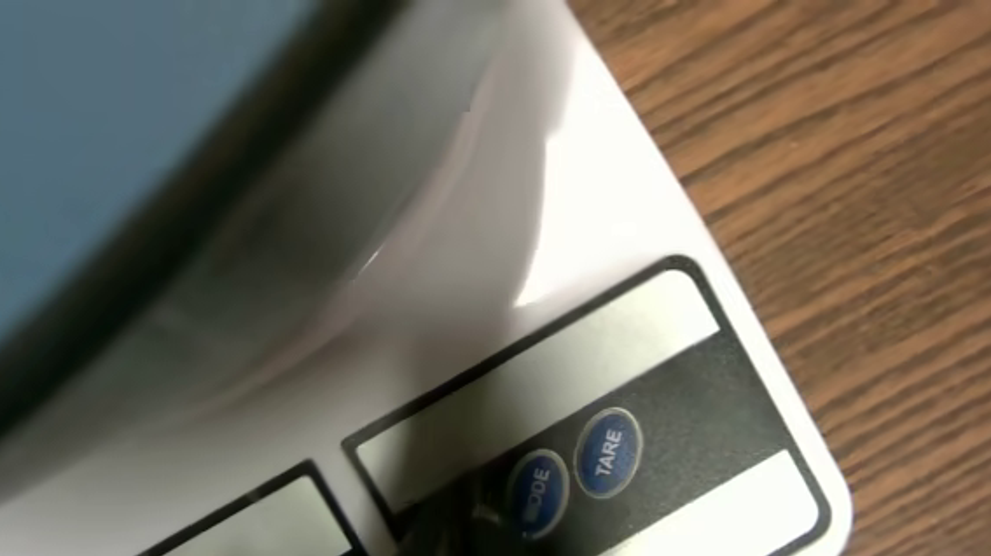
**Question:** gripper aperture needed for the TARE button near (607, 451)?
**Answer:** 11 millimetres

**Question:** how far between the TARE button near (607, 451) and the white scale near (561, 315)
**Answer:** 25 millimetres

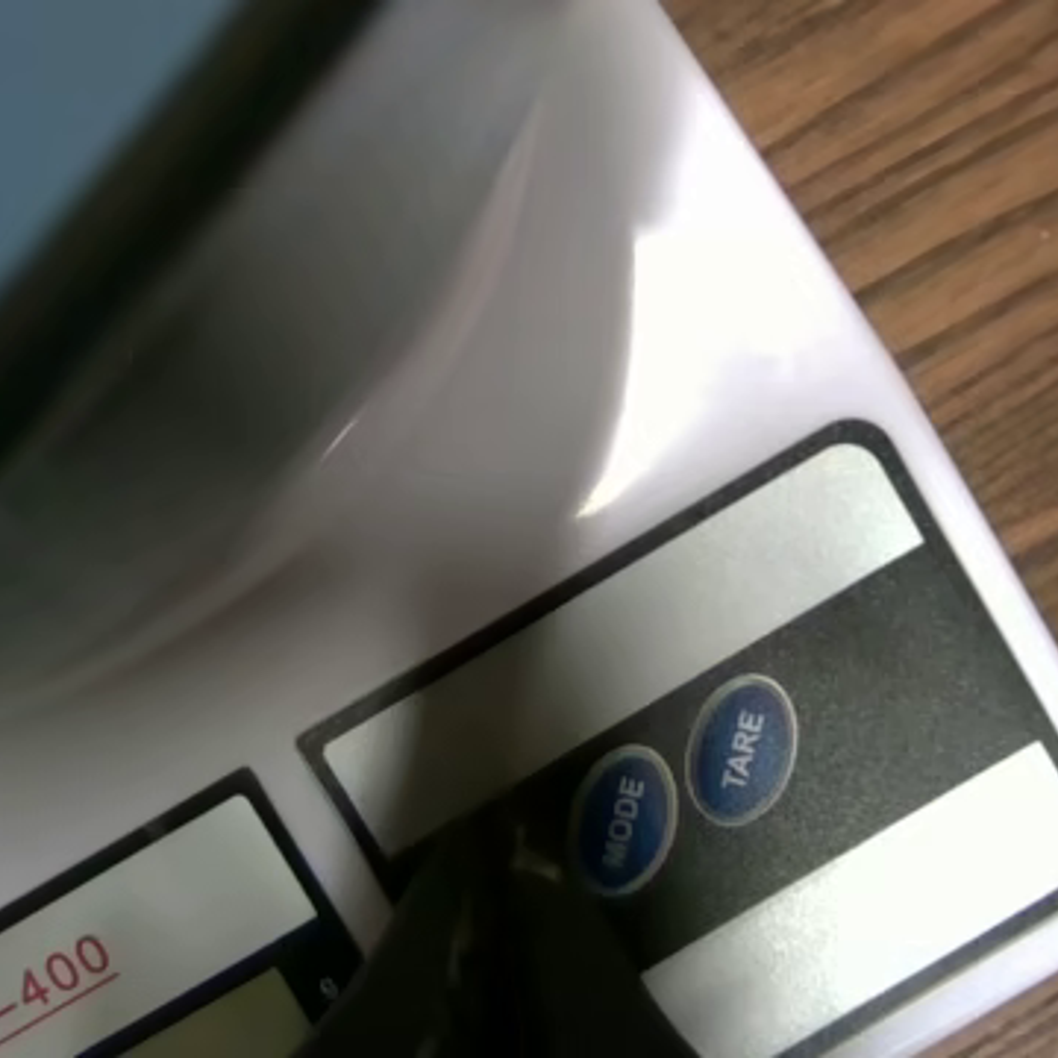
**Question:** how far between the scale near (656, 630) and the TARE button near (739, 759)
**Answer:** 16 millimetres

